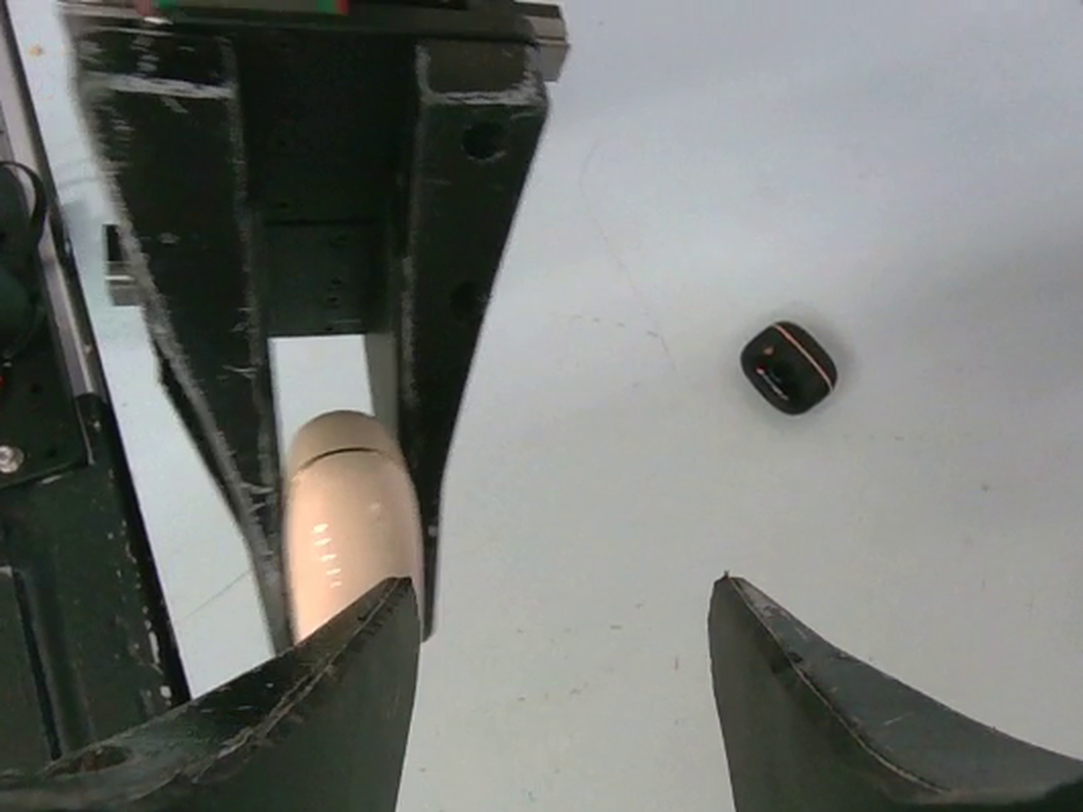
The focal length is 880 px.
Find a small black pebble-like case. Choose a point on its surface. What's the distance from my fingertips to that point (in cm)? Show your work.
Where the fingertips would meet: at (563, 594), depth: about 14.9 cm
Small black pebble-like case: at (790, 368), depth: about 50.5 cm
Ahead = object depth - fingertip depth = 50.5 - 14.9 = 35.6 cm
Right of the fingertips: about 12.9 cm
Down from the fingertips: about -8.9 cm
Total distance = sqrt(ahead^2 + right^2 + down^2) = sqrt(35.6^2 + 12.9^2 + (-8.9)^2) = 38.9 cm
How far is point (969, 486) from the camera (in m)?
0.51
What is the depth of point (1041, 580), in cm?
49.9
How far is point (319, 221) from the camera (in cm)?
17.5
